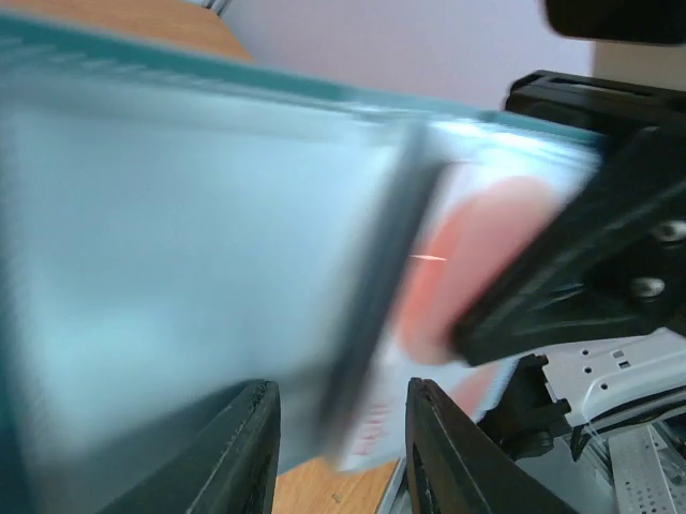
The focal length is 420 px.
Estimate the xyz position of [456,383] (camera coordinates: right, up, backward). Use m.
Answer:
(0.033, -0.037, -0.119)

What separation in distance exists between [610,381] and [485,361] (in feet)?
1.139

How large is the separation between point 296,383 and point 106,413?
0.040 m

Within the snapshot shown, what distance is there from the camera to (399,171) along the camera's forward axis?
8.4 cm

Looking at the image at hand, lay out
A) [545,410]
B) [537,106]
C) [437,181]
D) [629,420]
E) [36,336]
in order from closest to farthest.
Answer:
[36,336]
[437,181]
[537,106]
[545,410]
[629,420]

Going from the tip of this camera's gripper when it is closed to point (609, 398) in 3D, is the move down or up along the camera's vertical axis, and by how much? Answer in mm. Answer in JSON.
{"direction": "down", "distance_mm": 97}

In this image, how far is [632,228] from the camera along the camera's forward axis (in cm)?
10.1

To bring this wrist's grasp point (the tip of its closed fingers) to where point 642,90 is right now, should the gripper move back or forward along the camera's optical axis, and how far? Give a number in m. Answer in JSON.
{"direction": "forward", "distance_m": 0.033}

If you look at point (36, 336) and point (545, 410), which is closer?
point (36, 336)

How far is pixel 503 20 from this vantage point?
1.956 ft

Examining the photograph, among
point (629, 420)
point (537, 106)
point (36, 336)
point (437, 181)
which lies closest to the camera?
point (36, 336)

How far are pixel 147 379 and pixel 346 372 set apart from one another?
0.156 ft

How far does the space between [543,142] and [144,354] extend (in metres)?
0.094

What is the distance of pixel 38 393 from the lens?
0.064 m

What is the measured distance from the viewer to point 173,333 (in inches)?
2.86

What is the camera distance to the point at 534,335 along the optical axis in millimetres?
113

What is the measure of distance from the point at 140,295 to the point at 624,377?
0.431 metres

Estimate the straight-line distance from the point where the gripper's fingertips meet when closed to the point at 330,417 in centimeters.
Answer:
1.7

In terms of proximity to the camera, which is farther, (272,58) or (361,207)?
(272,58)

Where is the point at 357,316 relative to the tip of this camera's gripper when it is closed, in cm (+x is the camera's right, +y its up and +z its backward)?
(0.4, 1.9, -0.3)

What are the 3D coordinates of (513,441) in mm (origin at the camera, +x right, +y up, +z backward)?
(167, -180, -399)

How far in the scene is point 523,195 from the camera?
9.7cm

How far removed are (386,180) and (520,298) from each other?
0.047 metres

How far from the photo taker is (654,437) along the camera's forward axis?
78.4 cm

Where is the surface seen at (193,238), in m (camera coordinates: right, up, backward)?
(-0.023, 0.003, -0.067)

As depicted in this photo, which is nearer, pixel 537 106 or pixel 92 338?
pixel 92 338

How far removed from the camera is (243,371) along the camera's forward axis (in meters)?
0.087
